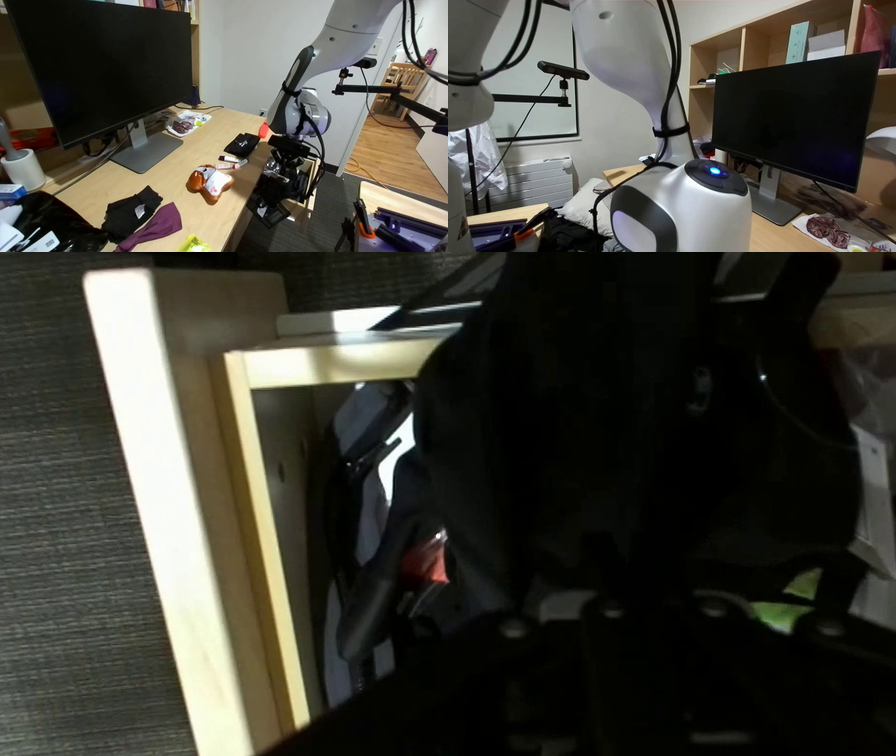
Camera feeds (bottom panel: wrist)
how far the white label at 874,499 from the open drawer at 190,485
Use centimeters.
20.9 cm.

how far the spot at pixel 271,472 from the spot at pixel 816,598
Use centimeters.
23.8 cm.

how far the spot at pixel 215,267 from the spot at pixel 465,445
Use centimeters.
63.5 cm.

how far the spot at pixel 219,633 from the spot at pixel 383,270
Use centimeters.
68.0 cm.

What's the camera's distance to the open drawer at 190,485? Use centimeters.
21.9 cm.

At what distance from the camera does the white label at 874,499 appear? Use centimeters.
20.7 cm.

